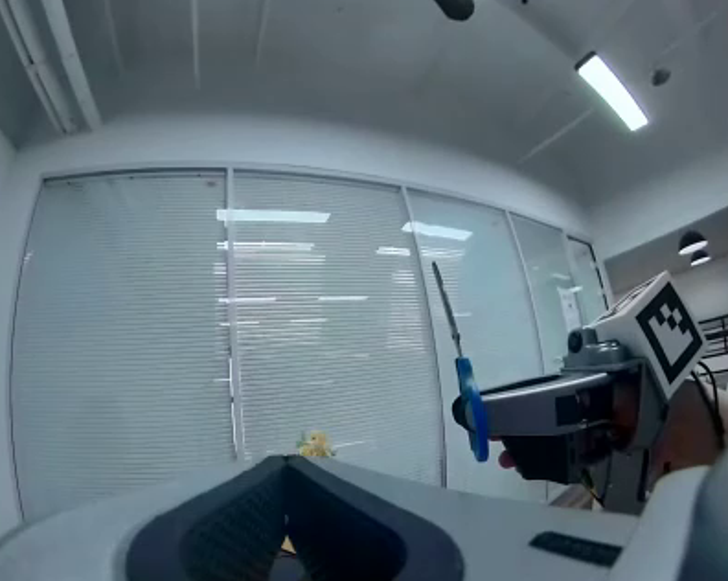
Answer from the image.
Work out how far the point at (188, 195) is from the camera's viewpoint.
Roughly 1.225 m.

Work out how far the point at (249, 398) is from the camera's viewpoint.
Roughly 1.065 m.

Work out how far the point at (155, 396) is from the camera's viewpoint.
Roughly 0.884 m.

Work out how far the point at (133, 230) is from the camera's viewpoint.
Roughly 1.039 m.

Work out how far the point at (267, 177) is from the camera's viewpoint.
Roughly 1.462 m.

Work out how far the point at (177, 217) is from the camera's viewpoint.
Roughly 1.164 m.

